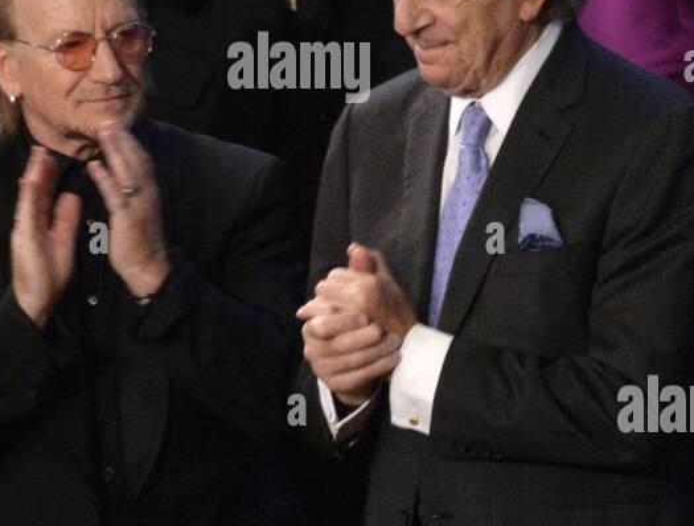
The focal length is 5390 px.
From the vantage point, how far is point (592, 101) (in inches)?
321

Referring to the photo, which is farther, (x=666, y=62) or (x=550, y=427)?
(x=666, y=62)

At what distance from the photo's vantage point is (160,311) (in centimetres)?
831

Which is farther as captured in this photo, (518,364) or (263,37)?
(263,37)

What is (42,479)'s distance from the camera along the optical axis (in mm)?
8515

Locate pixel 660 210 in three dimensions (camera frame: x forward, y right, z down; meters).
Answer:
(7.95, 0.46, -0.08)

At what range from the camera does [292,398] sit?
843cm

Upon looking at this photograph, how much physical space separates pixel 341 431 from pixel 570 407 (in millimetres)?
556

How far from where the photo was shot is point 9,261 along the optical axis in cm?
869

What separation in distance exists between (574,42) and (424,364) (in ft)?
2.15

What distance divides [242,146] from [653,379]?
66.9 inches

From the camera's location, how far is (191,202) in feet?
28.5

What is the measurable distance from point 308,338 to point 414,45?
55cm

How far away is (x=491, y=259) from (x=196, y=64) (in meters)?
2.20

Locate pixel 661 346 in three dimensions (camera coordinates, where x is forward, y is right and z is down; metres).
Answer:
(7.87, 0.46, 0.12)

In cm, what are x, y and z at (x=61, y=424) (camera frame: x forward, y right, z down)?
(852, -45, 26)

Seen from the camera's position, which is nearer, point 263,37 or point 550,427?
point 550,427

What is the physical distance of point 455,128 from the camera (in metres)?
8.35

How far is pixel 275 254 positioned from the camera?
8.77m

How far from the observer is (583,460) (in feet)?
25.8

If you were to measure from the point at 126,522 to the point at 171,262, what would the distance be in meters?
0.42
